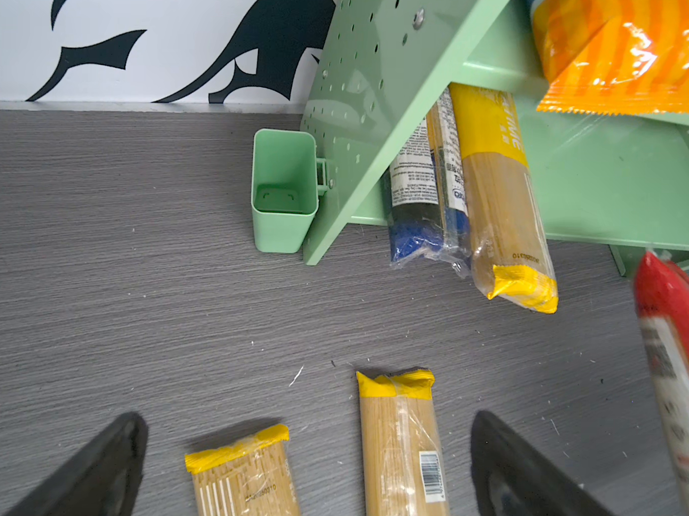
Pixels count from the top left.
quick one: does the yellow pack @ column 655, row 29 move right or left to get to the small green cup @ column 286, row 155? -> Left.
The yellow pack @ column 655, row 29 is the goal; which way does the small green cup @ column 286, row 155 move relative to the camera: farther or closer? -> Closer.
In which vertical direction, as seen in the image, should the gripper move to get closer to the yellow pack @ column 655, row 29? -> Up.
